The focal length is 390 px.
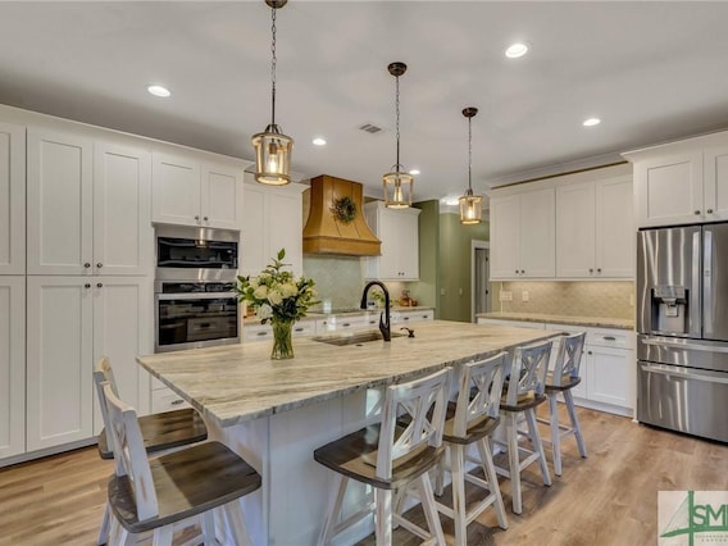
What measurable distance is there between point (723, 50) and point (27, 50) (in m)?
4.13

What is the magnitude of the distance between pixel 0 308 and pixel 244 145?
237 cm

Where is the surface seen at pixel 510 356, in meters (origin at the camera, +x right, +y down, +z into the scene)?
(0.98, 0.56, 2.56)

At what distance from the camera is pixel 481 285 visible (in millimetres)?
7645

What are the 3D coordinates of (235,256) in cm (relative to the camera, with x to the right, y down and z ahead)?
(-124, -16, 379)

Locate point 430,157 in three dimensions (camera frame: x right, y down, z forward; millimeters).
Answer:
(727, -1271, 4216)

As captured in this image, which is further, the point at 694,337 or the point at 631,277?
the point at 631,277

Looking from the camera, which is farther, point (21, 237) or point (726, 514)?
point (21, 237)

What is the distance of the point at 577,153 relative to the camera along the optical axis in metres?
4.05

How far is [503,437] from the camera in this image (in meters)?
2.78

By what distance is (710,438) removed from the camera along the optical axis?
3.07 metres

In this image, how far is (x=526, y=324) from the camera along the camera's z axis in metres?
4.40

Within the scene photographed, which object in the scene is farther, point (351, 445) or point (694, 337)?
point (694, 337)

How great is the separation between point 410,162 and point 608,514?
11.7 feet

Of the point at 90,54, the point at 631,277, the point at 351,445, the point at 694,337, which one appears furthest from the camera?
the point at 631,277

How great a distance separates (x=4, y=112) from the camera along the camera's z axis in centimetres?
273

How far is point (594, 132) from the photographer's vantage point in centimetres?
349

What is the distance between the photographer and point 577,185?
4.29 meters

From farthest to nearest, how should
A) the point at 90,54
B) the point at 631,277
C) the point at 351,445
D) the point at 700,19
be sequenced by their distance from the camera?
the point at 631,277 > the point at 90,54 > the point at 700,19 > the point at 351,445

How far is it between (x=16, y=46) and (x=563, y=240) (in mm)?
4910

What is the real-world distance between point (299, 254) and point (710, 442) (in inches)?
170

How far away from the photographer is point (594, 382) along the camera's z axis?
3887mm

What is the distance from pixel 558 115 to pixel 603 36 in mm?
1072
